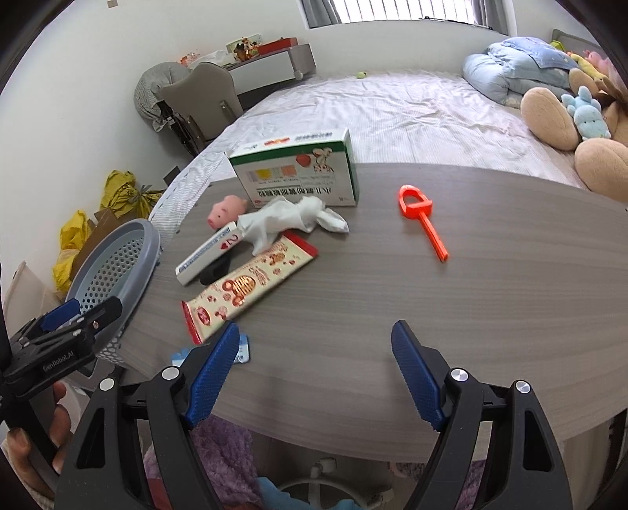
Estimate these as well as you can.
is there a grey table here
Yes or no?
Yes.
